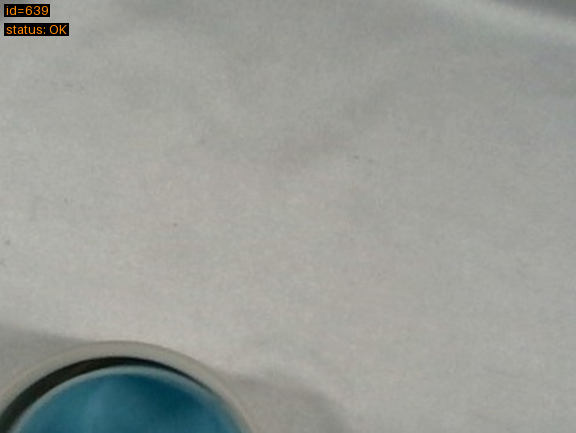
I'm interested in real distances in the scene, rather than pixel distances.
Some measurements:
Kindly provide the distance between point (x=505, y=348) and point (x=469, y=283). 32 mm
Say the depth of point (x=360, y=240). 305 mm
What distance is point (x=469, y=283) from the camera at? 309 mm
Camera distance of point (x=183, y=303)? 289 mm
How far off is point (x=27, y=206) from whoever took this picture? 286 mm
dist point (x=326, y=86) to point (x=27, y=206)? 139 mm
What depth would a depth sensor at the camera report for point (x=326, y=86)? 313 mm
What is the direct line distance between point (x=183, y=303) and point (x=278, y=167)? 72 mm
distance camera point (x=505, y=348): 307 mm
